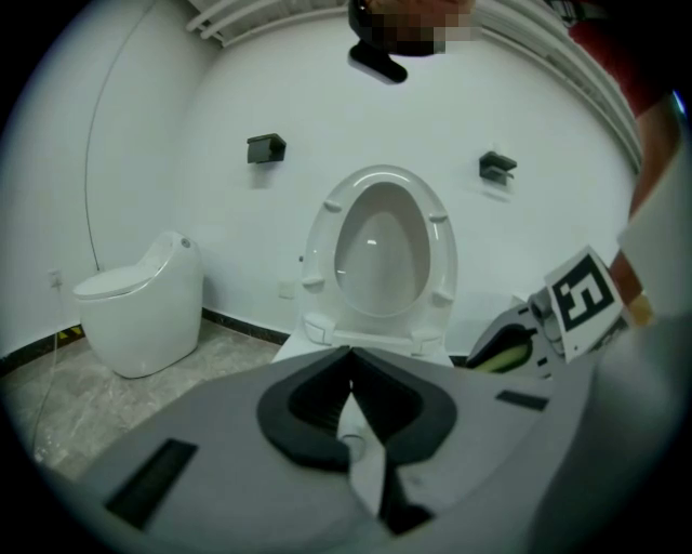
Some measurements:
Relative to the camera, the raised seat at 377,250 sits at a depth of 402 mm.
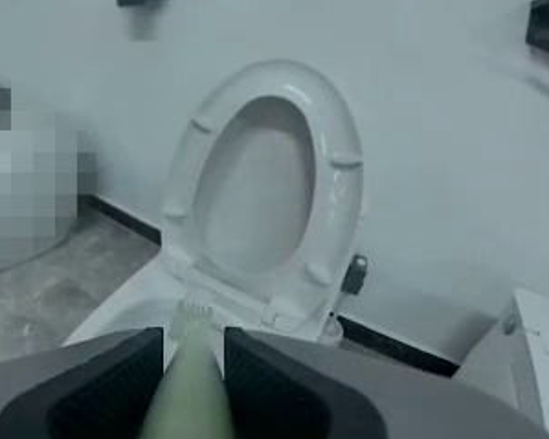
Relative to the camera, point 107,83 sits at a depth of 868 mm.
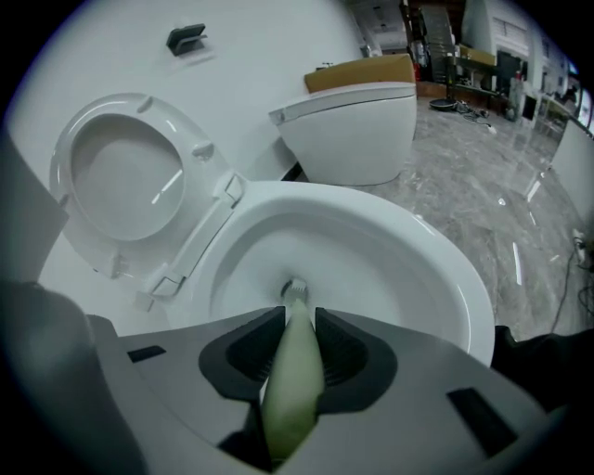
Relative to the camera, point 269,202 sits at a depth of 261 mm.
